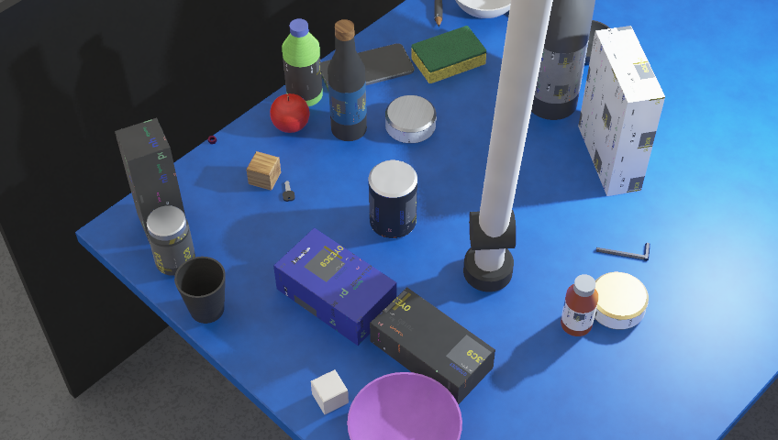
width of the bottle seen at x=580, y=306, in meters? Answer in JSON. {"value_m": 0.05}
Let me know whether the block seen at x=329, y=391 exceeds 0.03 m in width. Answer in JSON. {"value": true}
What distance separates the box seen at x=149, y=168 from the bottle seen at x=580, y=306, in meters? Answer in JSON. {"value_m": 0.65}
